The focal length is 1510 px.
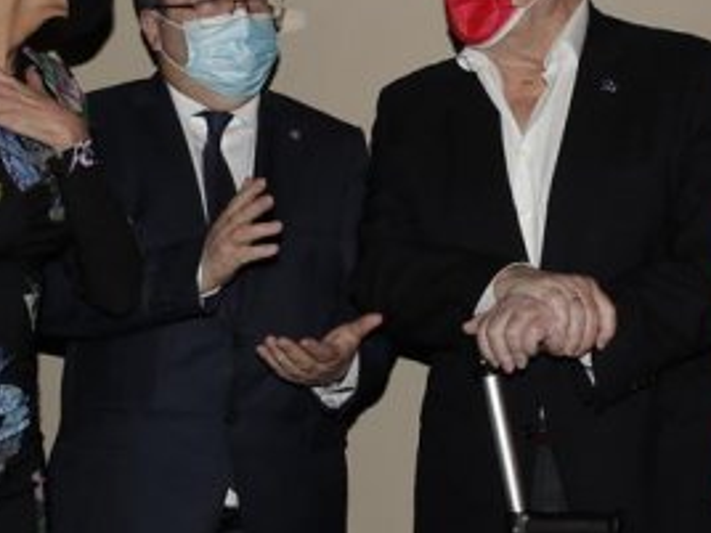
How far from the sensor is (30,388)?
2.20 m

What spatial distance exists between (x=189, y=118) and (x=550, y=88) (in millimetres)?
593

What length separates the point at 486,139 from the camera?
2.27 metres

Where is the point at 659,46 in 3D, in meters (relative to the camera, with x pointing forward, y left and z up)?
(2.27, -0.47, 0.34)

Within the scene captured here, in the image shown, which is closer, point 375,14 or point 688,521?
point 688,521

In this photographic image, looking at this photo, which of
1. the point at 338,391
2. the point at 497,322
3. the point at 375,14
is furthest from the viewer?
the point at 375,14

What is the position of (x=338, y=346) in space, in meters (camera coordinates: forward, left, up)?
(2.27, 0.02, -0.12)

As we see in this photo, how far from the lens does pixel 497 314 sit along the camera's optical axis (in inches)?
76.9

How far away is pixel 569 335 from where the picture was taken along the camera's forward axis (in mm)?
1970

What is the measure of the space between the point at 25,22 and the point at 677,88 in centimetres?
96

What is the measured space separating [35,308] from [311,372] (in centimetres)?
41

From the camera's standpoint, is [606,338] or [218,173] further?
[218,173]

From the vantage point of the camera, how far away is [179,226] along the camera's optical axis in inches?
93.8

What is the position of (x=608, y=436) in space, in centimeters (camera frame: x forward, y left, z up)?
(216, -37, -25)

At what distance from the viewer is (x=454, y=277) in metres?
2.12

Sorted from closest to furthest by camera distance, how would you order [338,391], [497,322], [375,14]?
[497,322], [338,391], [375,14]

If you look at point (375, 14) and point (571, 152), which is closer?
point (571, 152)

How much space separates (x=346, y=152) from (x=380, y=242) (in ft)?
0.92

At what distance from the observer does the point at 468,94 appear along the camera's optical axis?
91.1 inches

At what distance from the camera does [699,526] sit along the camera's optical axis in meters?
2.20

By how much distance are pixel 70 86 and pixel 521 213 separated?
2.37ft

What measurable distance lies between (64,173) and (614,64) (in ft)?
2.70

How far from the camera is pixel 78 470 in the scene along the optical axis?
239cm
